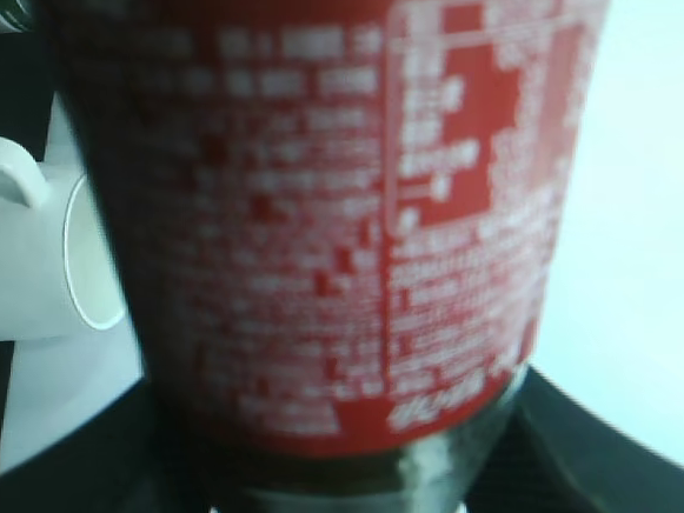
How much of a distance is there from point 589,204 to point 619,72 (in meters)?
0.099

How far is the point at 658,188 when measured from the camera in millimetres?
420

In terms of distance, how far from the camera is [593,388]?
42.9cm

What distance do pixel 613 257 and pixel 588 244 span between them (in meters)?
0.020

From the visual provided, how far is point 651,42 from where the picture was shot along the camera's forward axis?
1.376ft

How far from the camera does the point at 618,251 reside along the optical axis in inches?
16.74

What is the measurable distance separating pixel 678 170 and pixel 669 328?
0.115 metres

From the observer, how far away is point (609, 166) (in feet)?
1.395

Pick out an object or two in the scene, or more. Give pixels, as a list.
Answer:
- white mug (25, 247)

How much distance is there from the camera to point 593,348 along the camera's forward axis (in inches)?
16.87

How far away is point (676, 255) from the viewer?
0.419 meters

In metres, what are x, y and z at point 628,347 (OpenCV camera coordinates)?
(0.208, 0.066, 0.425)

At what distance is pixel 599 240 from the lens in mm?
427

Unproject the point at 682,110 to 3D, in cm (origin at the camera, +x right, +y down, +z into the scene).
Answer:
(24.6, -10.6, 41.7)
